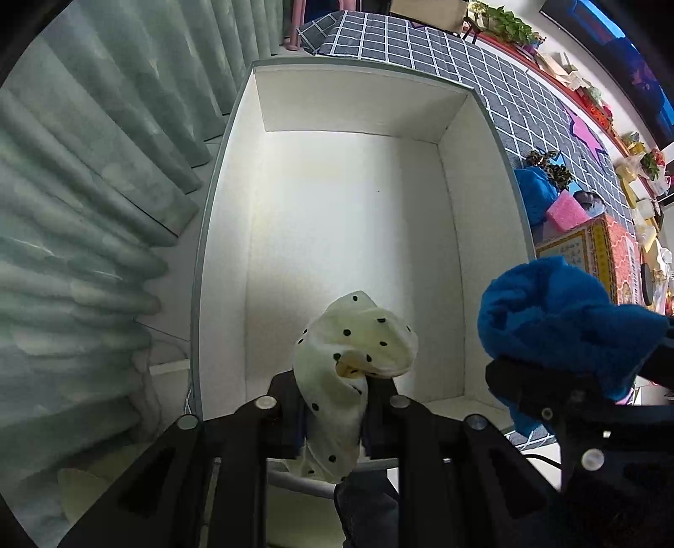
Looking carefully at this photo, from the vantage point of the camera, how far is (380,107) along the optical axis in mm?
207

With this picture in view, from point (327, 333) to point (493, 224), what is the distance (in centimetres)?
17.1

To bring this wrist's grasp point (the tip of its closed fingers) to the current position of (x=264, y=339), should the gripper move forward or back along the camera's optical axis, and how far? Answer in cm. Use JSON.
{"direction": "forward", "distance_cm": 7.8}

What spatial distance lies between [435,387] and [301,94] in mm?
297

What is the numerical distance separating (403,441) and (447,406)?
0.535 ft

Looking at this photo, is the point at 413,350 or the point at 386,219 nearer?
the point at 413,350

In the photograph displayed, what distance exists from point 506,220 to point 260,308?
0.21 metres

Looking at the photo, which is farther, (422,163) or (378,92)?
(422,163)

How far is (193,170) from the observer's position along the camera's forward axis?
0.82 metres

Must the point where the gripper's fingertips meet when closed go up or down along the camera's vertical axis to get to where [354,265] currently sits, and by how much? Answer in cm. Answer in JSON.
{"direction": "up", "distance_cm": 5.4}

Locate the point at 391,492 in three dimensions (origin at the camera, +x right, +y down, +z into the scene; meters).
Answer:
(0.110, 0.370, 0.352)

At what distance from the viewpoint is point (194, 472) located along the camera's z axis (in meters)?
0.05

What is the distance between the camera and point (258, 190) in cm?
22.9

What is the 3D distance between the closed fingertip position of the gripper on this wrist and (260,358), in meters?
0.10

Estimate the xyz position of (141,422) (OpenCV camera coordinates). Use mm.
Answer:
(-690, 493, 663)

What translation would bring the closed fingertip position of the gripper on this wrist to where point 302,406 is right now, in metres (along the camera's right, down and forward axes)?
(-0.009, 0.004, -0.053)

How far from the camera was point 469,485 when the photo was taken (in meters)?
0.05

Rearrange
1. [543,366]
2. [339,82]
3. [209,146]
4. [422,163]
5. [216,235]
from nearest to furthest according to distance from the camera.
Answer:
[543,366]
[216,235]
[339,82]
[422,163]
[209,146]

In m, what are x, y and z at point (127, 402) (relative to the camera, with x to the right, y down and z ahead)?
(-0.711, 0.402, 0.632)

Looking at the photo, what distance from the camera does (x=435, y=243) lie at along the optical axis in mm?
232

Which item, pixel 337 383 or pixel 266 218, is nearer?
pixel 337 383

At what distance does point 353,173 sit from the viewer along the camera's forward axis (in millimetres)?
238

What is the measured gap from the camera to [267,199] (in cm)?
22.8

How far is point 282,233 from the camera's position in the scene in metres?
0.22

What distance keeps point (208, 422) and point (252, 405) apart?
0.02 metres

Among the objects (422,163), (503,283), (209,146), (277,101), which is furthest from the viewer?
(209,146)
